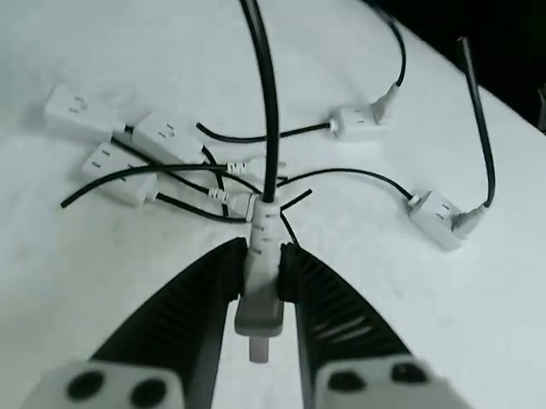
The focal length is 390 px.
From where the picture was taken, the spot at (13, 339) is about 248 mm away.
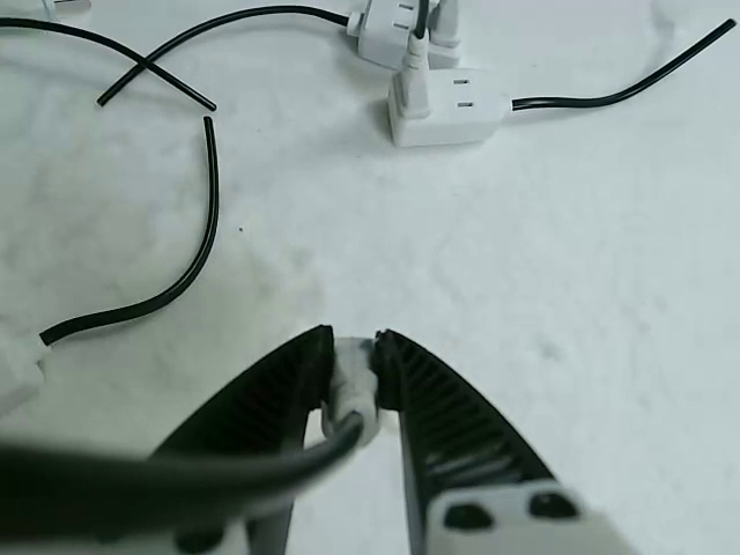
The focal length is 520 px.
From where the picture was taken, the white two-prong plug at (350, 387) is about 120 mm away.
